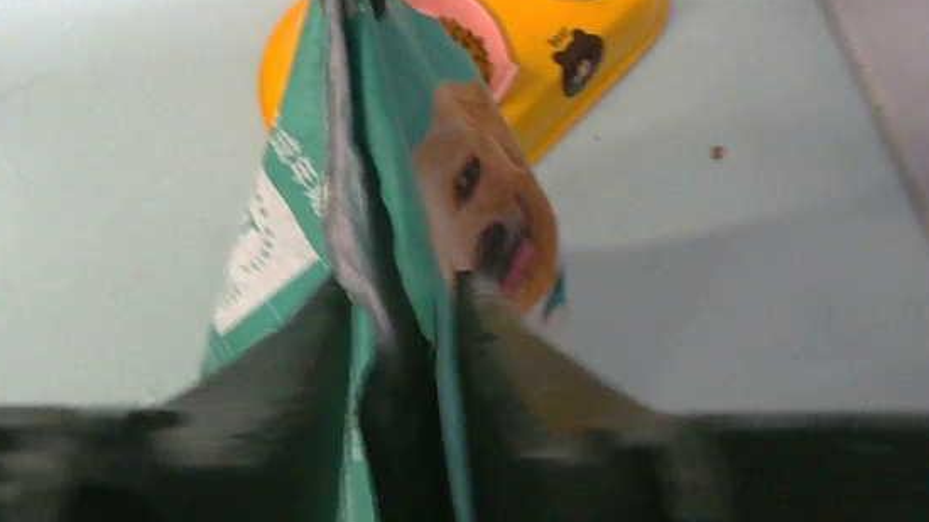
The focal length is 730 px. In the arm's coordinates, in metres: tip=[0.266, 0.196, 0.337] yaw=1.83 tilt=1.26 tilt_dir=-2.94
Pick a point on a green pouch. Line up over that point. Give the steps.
Green pouch: pixel (396, 201)
Where the gripper would land: (401, 286)
Gap right in the picture ≈ -0.004 m
Gap up in the picture ≈ 0.009 m
Picture right, in the arm's axes = (cos(yaw), sin(yaw)) = (cos(1.83), sin(1.83)) = (-0.256, 0.967)
Picture up, in the arm's axes = (-sin(yaw), cos(yaw)) = (-0.967, -0.256)
Move = gap right · picture right + gap up · picture up = -0.004 · (-0.256, 0.967) + 0.009 · (-0.967, -0.256) = (-0.008, -0.006) m
Target = tip + move = (0.266, 0.196) + (-0.008, -0.006) = (0.258, 0.190) m
Length of the move = √((-0.008)² + (-0.006)²) = 0.010 m
Lined up already (within 0.02 m)? 0.010 < 0.02, so yes
